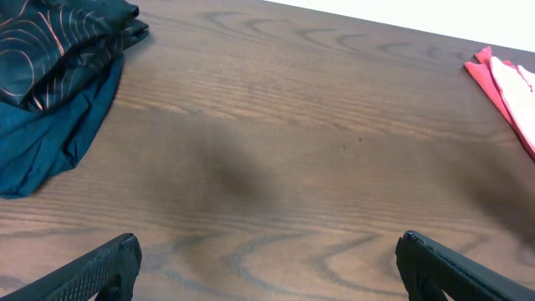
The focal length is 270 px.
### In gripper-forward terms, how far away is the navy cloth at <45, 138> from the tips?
It's 22.2 cm.

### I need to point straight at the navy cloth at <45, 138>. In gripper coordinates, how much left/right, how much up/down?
You'd move 26.6 cm left and 5.4 cm down.

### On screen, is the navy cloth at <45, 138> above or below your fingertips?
The navy cloth at <45, 138> appears above the fingertips in the picture.

